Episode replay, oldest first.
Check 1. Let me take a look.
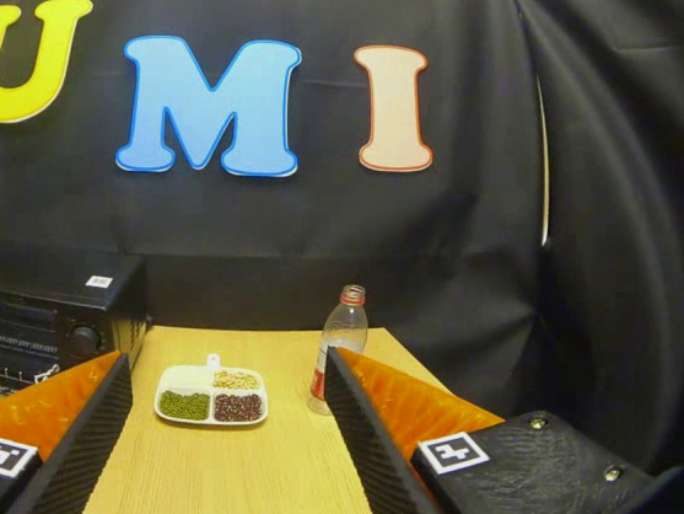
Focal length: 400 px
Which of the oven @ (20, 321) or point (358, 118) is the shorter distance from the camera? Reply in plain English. In this photo, of the oven @ (20, 321) and point (358, 118), the one closer to the camera is the oven @ (20, 321).
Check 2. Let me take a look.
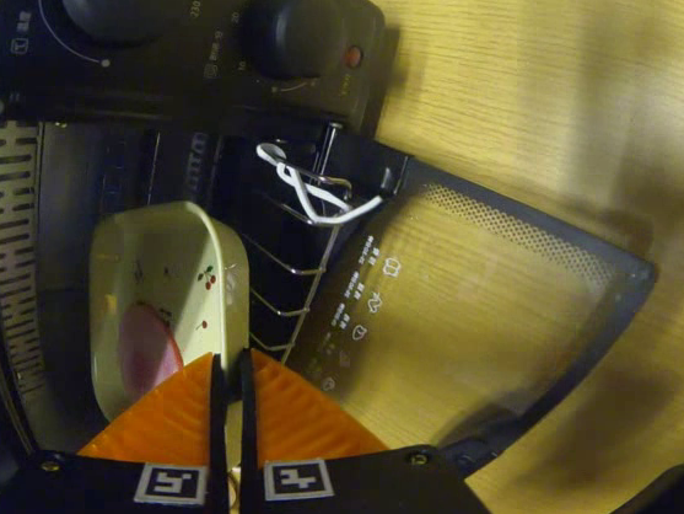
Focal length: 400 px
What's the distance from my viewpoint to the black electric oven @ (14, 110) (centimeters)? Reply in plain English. Seen from the camera, the black electric oven @ (14, 110) lies at a depth of 6.6cm.
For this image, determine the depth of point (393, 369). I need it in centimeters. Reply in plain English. Point (393, 369) has a depth from the camera of 20.8cm.
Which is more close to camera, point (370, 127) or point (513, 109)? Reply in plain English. In the depth comparison of point (370, 127) and point (513, 109), the closer one is point (513, 109).
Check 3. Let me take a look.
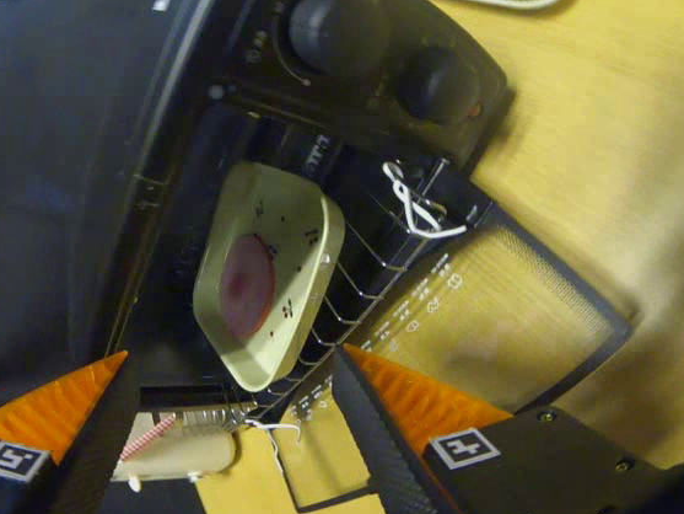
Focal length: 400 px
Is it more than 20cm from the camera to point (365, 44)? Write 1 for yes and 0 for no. 0
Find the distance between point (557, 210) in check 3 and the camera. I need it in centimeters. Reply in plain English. The photo places point (557, 210) in check 3 at a depth of 19.3cm.
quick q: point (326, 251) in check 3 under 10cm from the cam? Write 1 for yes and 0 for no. 0
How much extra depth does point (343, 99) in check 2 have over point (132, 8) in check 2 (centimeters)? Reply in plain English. The range offset of point (343, 99) in check 2 beyond point (132, 8) in check 2 is 9.7cm.
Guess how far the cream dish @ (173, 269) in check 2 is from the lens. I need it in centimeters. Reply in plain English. In camera coordinates, the cream dish @ (173, 269) in check 2 has a depth of 15.9cm.
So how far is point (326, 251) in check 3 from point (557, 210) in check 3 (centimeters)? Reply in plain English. The distance from point (326, 251) in check 3 to point (557, 210) in check 3 is 13.1cm.
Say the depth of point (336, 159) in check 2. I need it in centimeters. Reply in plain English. Measured from the camera, point (336, 159) in check 2 is 16.4cm away.
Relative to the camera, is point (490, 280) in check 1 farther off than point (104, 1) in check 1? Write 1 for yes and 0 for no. 1
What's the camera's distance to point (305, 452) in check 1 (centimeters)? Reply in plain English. The estimated depth of point (305, 452) in check 1 from the camera is 42.5cm.
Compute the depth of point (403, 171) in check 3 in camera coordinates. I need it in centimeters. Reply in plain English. From the lens, point (403, 171) in check 3 is about 20.2cm away.
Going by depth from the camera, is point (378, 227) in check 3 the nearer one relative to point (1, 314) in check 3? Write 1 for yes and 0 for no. 1
